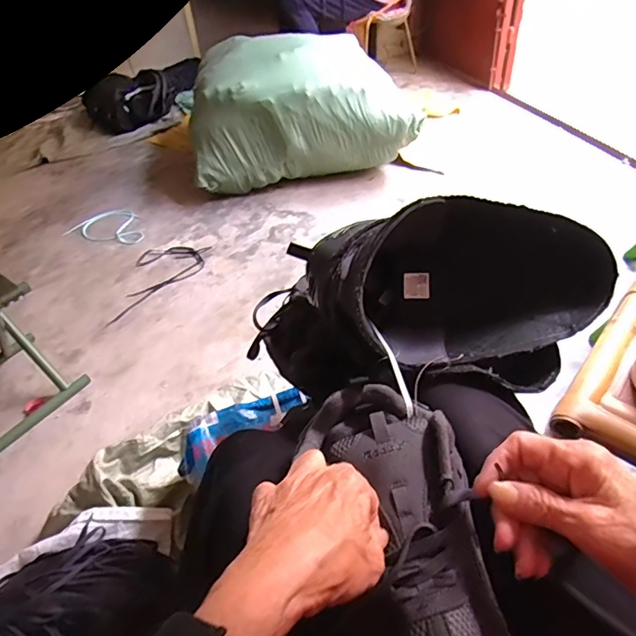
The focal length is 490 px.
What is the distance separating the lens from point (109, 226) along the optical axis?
1673mm

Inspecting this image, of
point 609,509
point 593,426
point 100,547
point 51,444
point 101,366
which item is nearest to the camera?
point 609,509

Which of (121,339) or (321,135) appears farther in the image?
(321,135)

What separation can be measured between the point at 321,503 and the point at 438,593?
4.47 inches

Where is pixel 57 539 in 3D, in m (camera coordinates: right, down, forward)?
(-0.416, 0.355, 0.779)

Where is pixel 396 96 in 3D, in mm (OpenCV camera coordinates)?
(246, -697, 1534)

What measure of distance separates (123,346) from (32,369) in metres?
0.219

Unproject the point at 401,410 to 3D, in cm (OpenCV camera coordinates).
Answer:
(7.0, 7.8, 40.8)

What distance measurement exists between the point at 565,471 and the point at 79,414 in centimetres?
104.2

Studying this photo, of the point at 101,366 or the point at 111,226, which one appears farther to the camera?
the point at 111,226

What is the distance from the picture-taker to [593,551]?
0.278 m

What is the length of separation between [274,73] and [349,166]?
1.220 ft

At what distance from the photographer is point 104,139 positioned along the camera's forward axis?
219.4 cm

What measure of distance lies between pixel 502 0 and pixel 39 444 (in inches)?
92.36

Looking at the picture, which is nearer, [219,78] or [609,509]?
[609,509]

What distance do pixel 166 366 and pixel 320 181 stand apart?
925 millimetres

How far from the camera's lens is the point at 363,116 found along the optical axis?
5.026 feet

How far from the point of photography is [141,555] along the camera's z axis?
0.751 m

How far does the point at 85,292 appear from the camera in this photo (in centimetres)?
139.2

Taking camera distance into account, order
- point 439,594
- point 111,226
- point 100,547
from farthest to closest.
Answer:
point 111,226 > point 100,547 > point 439,594

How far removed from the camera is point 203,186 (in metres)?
1.644

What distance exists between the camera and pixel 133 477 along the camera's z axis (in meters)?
0.866

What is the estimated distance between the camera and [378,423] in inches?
14.51
